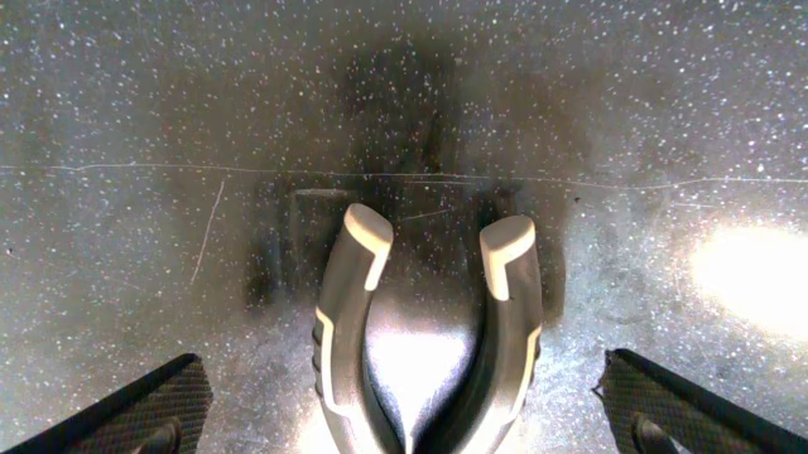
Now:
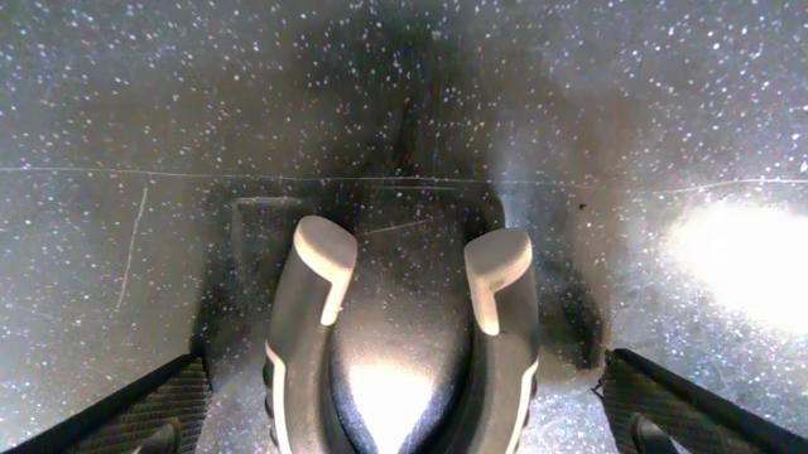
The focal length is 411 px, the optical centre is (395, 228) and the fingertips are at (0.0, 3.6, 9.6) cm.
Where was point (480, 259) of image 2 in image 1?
[493, 238]
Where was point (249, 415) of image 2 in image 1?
[293, 379]
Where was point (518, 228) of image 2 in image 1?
[524, 216]
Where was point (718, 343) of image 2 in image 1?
[698, 321]
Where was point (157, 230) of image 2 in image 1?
[229, 215]
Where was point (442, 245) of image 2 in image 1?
[461, 231]
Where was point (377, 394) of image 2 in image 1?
[404, 361]
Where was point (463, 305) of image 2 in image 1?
[478, 283]
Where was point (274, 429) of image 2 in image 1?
[320, 383]
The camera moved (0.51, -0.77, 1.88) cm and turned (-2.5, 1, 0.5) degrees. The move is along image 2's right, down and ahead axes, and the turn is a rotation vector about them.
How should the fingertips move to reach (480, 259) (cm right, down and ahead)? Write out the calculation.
Same point in image 1: (493, 238)
Lens distortion: small
With the camera's turn undone = (493, 238) rotated by (2.5, -1, -0.5) degrees = (485, 219)
Shift in y = 219 − 259 = -40 px
Pixels from centre = 219 − 228 = -9 px
Depth = (focal length × move down − pixels from centre × move ahead) ÷ shift = (411 × (-0.77) − (-9) × 1.88) ÷ (-40) = (-316.47 − (-16.92)) ÷ (-40) = -299.55 ÷ (-40) = 7.5 cm
Right of the camera = (x − centre x) × depth ÷ focal length = (480 − 395) × 7.5 ÷ 411 = 1.6 cm
Down from the camera = (y − centre y) × depth ÷ focal length = (259 − 228) × 7.5 ÷ 411 = 0.6 cm
Offset = (right, down, depth) − fingertips = (1.6, 0.6, 7.5) − (0.0, 3.6, 9.6) = (1.6, -3.0, -2.1) cm
Between the fingers? no
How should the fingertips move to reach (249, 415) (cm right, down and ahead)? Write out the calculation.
Same point in image 1: (293, 379)
Lens distortion: small
With the camera's turn undone = (293, 379) rotated by (2.5, -1, -0.5) degrees = (288, 360)
Shift in y = 360 − 415 = -55 px
Pixels from centre = 360 − 228 = 132 px
Depth = (focal length × move down − pixels from centre × move ahead) ÷ shift = (411 × (-0.77) − 132 × 1.88) ÷ (-55) = (-316.47 − 248.16) ÷ (-55) = -564.63 ÷ (-55) = 10.3 cm
Right of the camera = (x − centre x) × depth ÷ focal length = (249 − 395) × 10.3 ÷ 411 = -3.7 cm
Down from the camera = (y − centre y) × depth ÷ focal length = (415 − 228) × 10.3 ÷ 411 = 4.7 cm
Offset = (right, down, depth) − fingertips = (-3.7, 4.7, 10.3) − (0.0, 3.6, 9.6) = (-3.7, 1.1, 0.7) cm
Between the fingers? maybe
